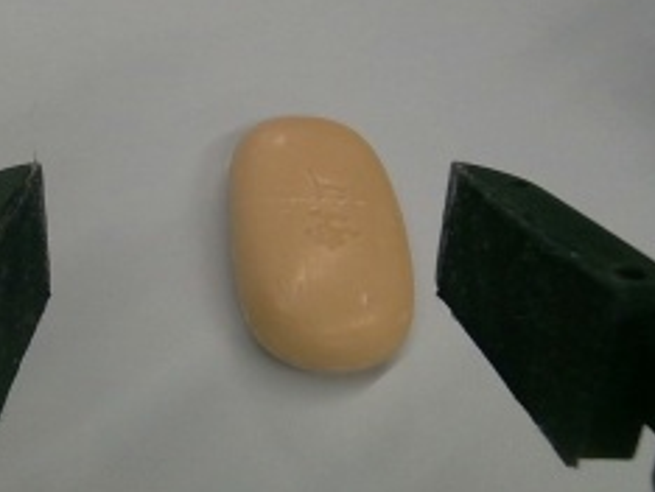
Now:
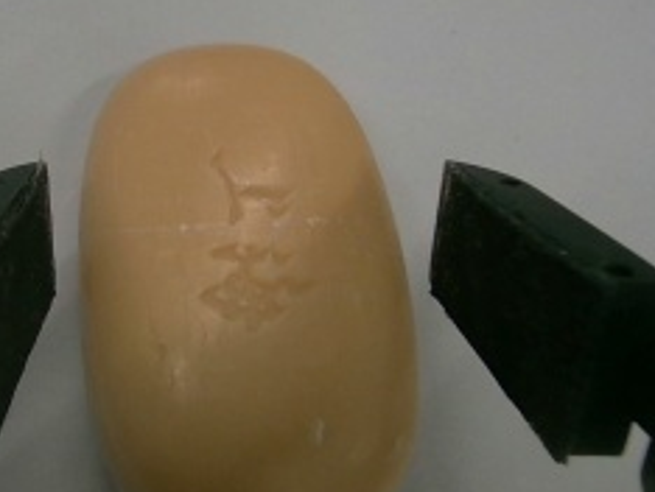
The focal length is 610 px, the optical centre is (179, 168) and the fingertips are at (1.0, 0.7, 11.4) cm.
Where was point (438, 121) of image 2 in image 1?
[436, 164]
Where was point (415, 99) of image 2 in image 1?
[420, 154]
